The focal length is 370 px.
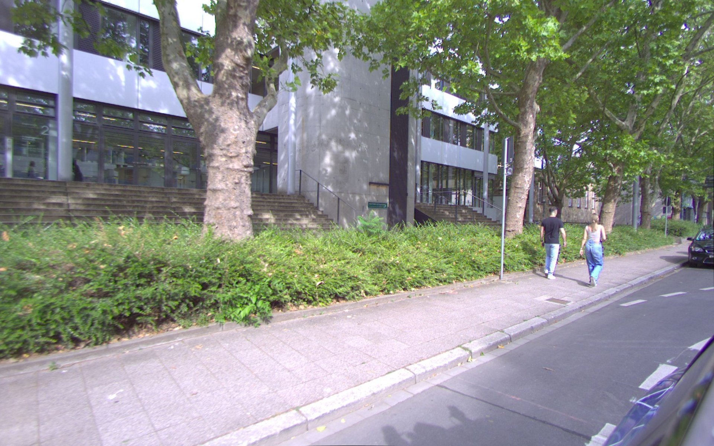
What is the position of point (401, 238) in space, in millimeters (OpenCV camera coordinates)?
(1175, 461, 8855)

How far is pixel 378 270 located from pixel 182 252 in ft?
12.0

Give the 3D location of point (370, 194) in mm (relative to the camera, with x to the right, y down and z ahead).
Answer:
(845, -1074, 16948)

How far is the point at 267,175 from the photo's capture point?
2117cm

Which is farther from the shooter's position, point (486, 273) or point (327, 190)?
point (327, 190)

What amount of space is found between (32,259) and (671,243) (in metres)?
29.1

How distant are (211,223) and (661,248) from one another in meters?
22.9

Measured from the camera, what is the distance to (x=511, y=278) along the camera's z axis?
863 cm

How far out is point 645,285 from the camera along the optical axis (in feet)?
29.5

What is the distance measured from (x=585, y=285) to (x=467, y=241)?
2713mm

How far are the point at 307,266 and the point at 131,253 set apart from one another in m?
2.46

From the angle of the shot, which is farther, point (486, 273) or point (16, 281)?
point (486, 273)

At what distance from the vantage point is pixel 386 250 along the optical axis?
808cm

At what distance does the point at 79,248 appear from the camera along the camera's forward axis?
3.66 m

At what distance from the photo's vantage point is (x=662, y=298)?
7454 mm

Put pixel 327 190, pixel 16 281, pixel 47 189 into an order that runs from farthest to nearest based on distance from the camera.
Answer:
pixel 327 190 > pixel 47 189 > pixel 16 281

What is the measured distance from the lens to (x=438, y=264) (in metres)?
7.48

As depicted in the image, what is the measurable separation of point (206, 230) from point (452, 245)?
5569 millimetres

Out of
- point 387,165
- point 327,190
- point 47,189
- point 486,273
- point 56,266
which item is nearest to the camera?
point 56,266

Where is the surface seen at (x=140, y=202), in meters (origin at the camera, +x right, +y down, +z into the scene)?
(-6.12, -0.47, 10.65)

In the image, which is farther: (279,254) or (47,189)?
(47,189)

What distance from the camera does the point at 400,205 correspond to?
18.4m

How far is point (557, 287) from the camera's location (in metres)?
7.80
